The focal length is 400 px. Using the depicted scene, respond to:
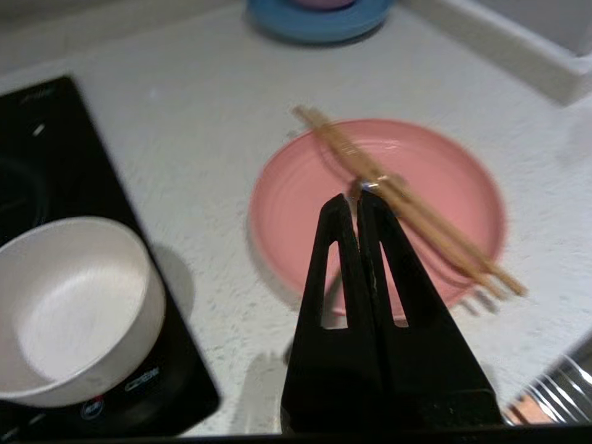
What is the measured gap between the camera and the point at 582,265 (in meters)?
0.31

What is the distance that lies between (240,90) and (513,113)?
302mm

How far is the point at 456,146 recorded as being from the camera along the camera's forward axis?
349 millimetres

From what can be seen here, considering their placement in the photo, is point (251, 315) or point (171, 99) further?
point (171, 99)

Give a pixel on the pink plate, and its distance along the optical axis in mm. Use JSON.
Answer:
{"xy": [298, 203], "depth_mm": 344}

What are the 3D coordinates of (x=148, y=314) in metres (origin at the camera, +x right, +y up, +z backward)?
(-0.089, -0.056, -0.248)

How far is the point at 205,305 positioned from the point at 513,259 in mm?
243

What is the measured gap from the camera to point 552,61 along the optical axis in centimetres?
40.4

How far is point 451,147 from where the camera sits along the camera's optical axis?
352 mm

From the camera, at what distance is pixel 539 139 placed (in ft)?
1.30

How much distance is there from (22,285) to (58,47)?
0.39 metres

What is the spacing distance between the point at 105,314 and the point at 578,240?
0.37 meters

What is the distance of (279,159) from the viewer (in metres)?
0.35

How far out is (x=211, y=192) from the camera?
365 millimetres

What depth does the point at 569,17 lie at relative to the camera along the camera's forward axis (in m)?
0.37

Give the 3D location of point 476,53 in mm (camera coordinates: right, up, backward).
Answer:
(217, 203, -472)

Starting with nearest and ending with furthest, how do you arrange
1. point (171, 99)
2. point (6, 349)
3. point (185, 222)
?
point (6, 349) → point (185, 222) → point (171, 99)

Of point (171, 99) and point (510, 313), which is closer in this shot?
point (510, 313)
